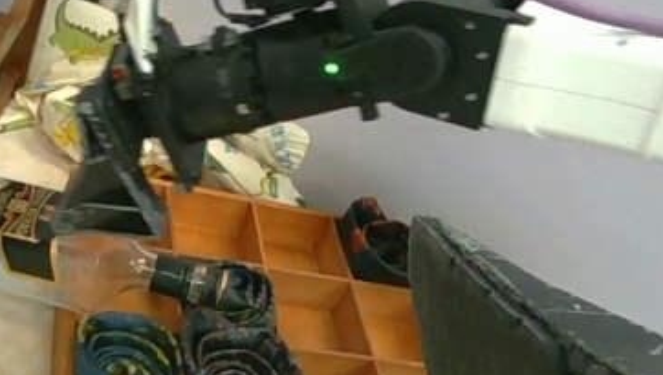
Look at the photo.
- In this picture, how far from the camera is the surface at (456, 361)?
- 12.7 cm
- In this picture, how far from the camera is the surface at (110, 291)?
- 56.5 cm
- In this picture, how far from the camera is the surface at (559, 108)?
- 38.4 cm
